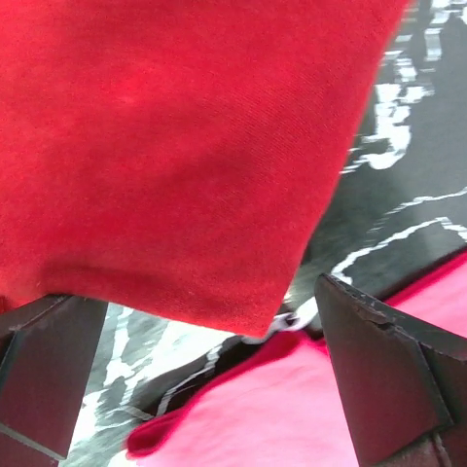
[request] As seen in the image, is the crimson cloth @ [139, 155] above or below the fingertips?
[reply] In the image, the crimson cloth @ [139, 155] is above the fingertips.
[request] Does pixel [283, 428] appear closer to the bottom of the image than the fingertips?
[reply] Yes.
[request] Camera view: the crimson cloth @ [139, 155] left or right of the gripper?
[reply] Looks like left.
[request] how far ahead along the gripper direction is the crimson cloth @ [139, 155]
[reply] About 0.6 in along the axis.
